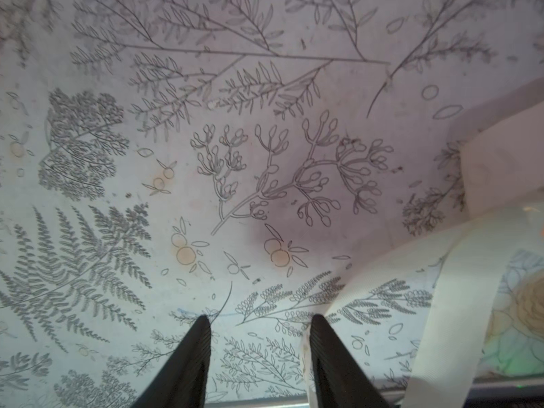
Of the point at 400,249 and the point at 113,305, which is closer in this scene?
the point at 400,249

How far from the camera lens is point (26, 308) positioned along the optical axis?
16.7cm

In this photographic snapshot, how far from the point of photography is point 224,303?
0.14 meters

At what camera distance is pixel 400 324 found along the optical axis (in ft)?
0.44

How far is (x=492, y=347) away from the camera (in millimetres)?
129

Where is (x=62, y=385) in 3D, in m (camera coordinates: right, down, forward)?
(-0.175, 0.141, 0.185)

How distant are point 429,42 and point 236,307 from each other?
0.522ft

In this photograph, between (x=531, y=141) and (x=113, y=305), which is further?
(x=113, y=305)

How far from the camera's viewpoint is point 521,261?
0.11 m

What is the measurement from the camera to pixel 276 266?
133mm

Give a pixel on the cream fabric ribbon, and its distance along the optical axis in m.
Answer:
[451, 282], 0.121 m

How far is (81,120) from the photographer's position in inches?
4.87

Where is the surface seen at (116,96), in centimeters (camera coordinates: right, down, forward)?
(-8.4, -5.4, 11.8)

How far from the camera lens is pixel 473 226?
0.362ft

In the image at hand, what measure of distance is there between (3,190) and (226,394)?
0.653 feet

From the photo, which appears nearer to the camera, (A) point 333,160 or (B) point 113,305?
(A) point 333,160

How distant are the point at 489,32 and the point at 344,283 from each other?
0.12 metres

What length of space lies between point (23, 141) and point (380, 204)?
209mm
